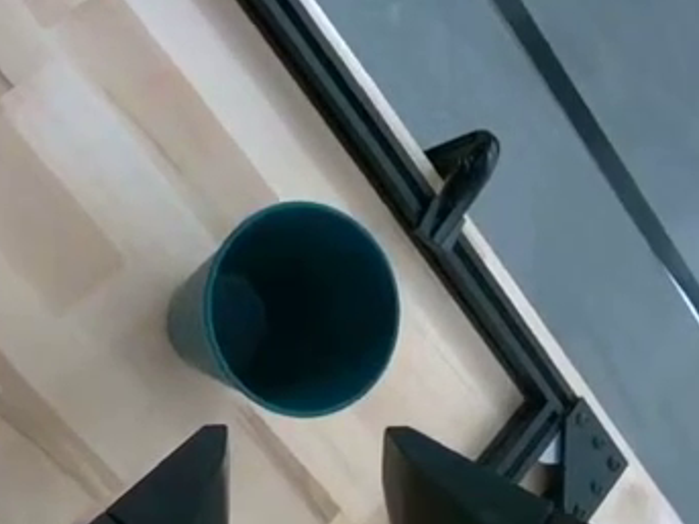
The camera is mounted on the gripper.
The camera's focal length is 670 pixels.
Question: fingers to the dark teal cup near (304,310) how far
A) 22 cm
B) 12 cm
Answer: A

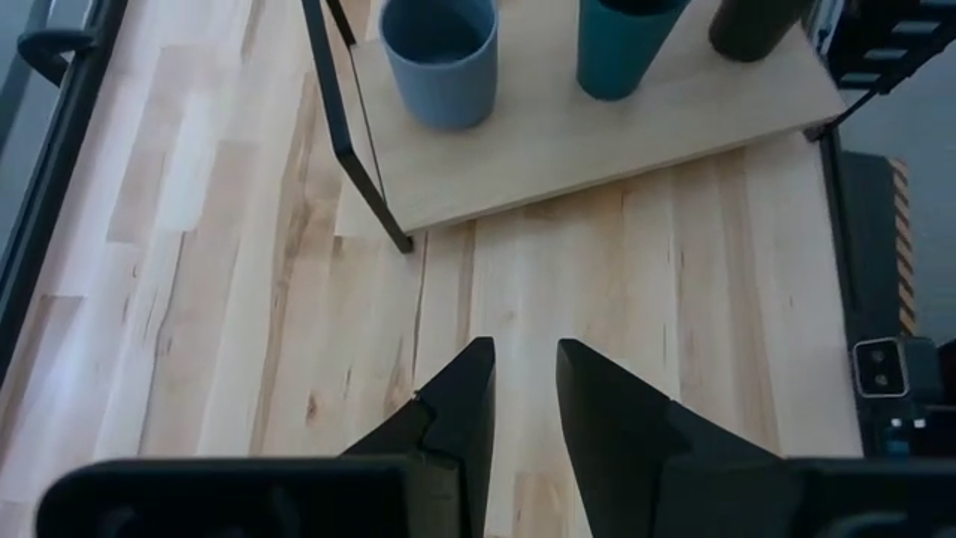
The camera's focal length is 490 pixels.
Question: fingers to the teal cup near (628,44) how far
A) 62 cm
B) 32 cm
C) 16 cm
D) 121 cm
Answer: B

